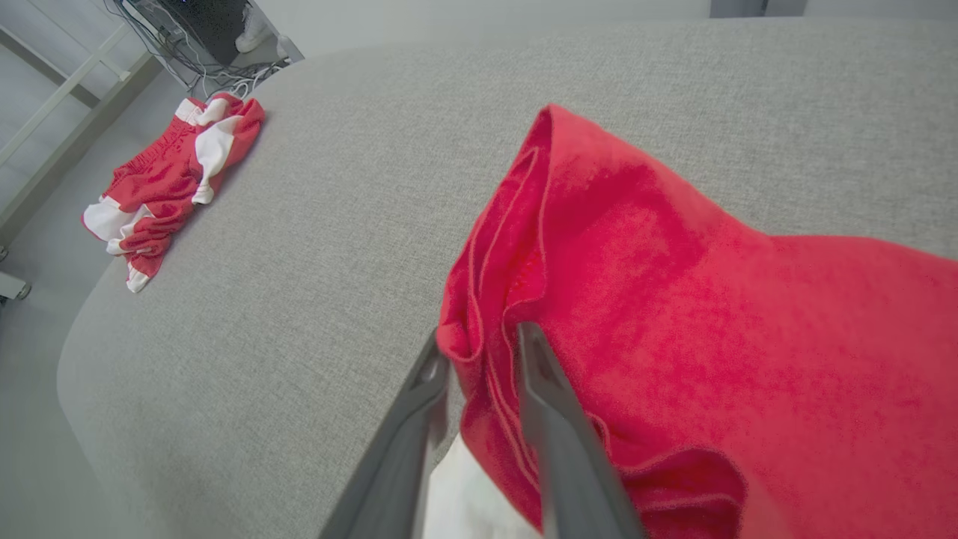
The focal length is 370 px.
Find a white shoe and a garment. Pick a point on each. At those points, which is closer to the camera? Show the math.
White shoe: pixel (248, 46), depth ≈ 147.9 cm
Garment: pixel (168, 180), depth ≈ 32.5 cm
Comparison: 32.5 < 147.9
Closer to the camera: garment
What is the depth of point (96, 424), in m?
0.280
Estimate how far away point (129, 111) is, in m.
1.936
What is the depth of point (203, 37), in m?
1.378
